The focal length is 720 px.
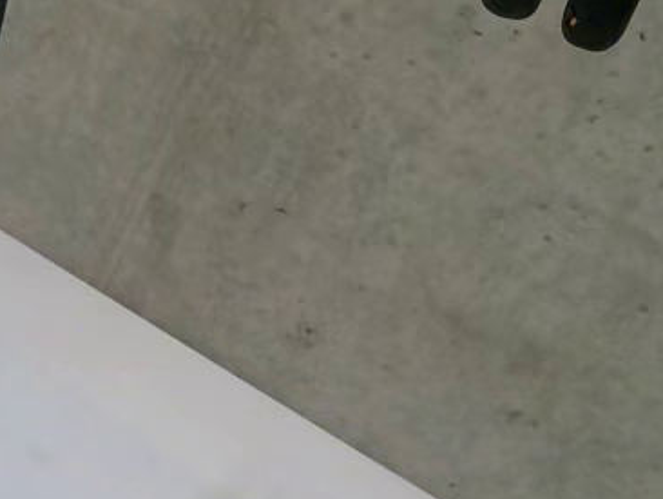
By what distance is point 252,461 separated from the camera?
23.08 inches

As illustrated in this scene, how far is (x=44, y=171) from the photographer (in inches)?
28.45

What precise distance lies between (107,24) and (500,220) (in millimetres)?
420

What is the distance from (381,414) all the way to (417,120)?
27.6 centimetres

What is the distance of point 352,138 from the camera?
650 mm

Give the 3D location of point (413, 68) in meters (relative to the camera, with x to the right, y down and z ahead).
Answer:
(0.072, -0.161, 0.629)

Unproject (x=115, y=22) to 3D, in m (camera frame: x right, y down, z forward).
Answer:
(-0.213, -0.223, 0.680)

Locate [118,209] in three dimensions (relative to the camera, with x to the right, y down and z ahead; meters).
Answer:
(-0.216, -0.041, 0.712)

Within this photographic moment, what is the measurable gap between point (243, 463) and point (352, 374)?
0.151 metres

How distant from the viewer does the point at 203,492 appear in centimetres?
51.8

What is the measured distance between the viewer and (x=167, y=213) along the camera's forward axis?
0.701 metres

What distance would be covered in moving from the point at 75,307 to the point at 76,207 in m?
0.111

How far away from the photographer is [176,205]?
0.698m

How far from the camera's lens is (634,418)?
25.12 inches

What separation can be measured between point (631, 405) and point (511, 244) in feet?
0.566

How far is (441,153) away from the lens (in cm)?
63.6

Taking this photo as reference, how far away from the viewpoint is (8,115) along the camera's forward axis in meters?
0.721

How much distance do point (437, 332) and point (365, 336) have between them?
0.067 m
